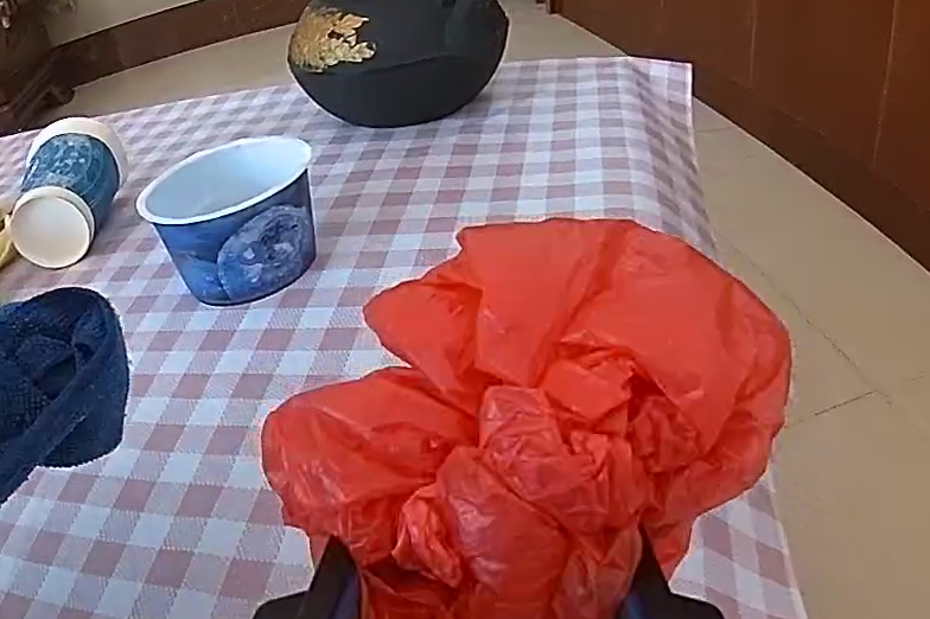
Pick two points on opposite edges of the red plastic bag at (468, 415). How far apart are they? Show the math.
Actual span ≈ 5.3 cm
Endpoints: (377, 335), (635, 563)
Span in the image = √((635 - 377)² + (563 - 335)²) = 344 px
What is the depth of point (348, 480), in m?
0.10
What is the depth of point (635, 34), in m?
1.77
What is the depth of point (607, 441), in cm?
9.7
